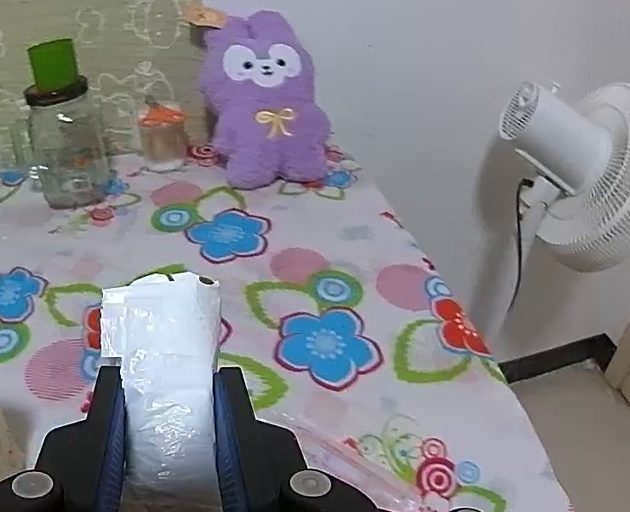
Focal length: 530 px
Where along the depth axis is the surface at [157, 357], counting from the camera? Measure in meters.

Looks like 0.111 meters.

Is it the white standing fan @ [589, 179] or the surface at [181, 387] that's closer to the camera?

I'd say the surface at [181, 387].

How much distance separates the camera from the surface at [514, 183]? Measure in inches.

I'd say 35.8 inches.

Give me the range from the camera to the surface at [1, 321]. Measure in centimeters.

38.9 centimeters.

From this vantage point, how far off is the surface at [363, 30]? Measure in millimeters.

Around 681 millimeters.

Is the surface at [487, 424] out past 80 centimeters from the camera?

No

